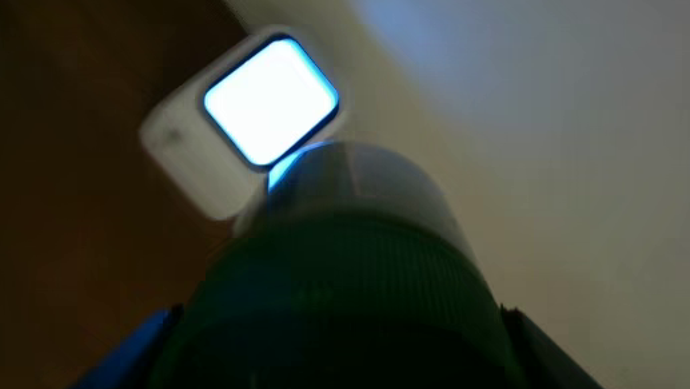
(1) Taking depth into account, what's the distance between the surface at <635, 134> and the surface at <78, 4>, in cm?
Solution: 39.5cm
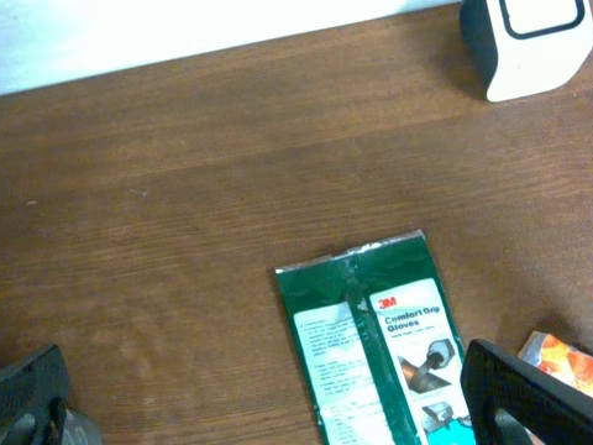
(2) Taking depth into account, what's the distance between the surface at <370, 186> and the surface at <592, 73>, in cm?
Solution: 27.1cm
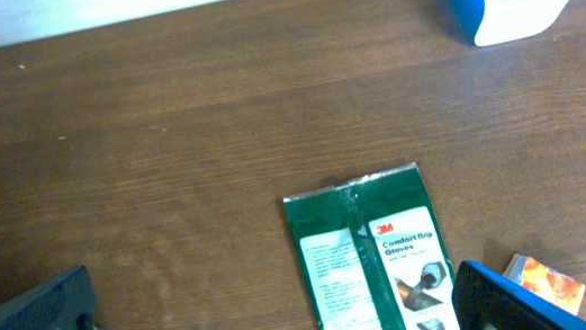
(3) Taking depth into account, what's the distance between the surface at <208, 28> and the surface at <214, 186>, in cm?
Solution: 20.9cm
